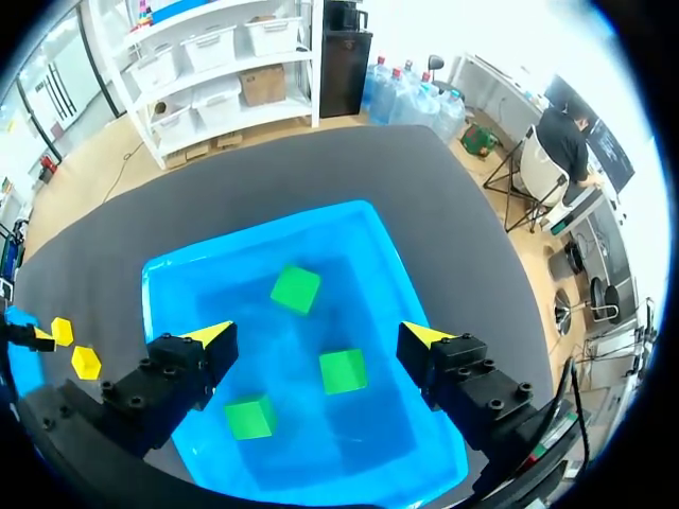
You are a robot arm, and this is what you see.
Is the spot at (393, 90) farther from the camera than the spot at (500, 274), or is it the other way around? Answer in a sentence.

I'd go with the spot at (393, 90).

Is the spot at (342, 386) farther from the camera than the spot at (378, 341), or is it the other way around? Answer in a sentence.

I'd go with the spot at (378, 341).

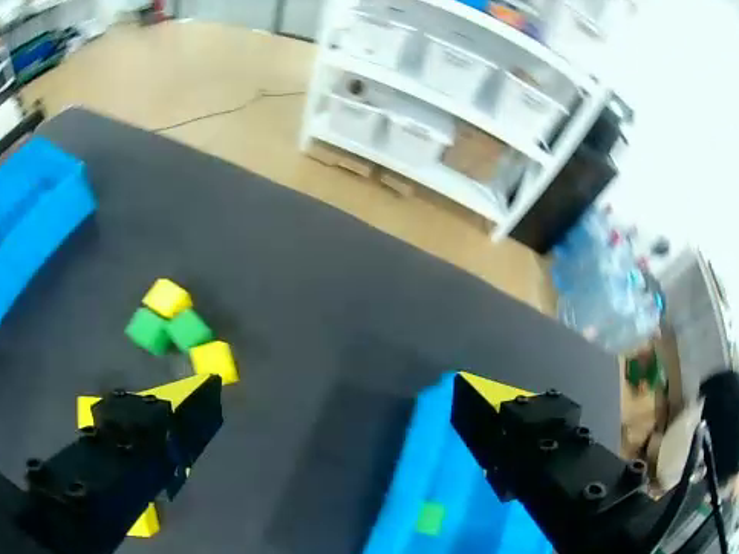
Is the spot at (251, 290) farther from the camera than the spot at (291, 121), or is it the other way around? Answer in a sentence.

I'd go with the spot at (291, 121).

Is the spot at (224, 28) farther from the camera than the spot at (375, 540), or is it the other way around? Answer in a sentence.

I'd go with the spot at (224, 28).

